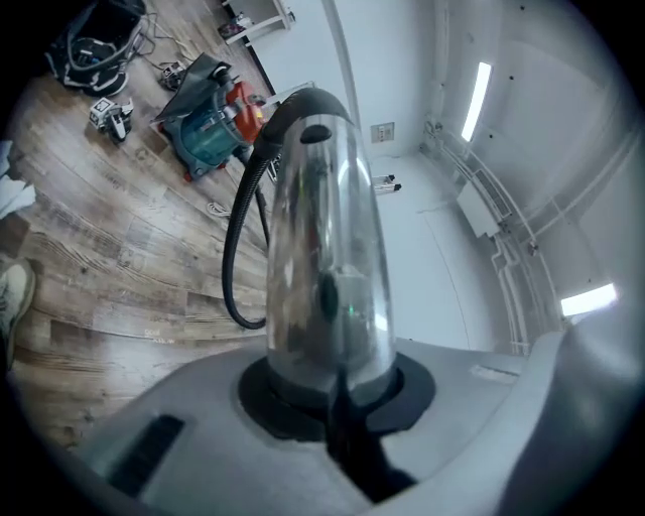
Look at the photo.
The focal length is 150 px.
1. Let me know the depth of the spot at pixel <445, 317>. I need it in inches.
72.6
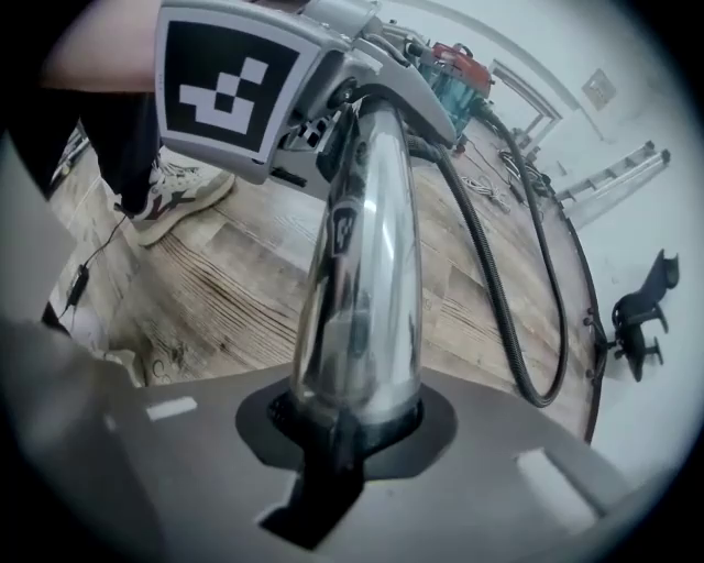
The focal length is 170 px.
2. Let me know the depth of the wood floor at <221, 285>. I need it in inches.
9.8
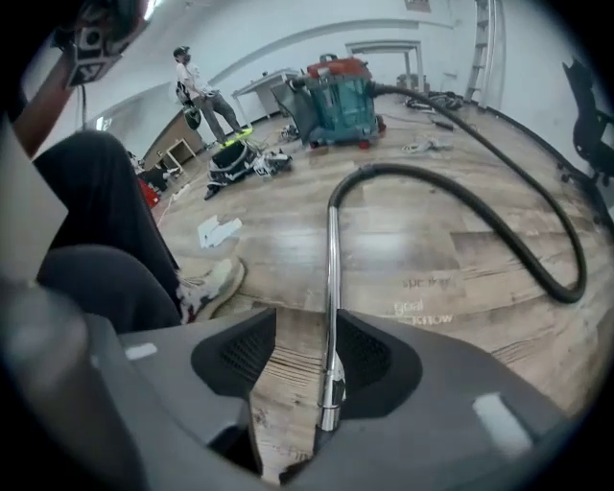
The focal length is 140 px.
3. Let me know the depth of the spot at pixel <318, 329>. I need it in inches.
10.4
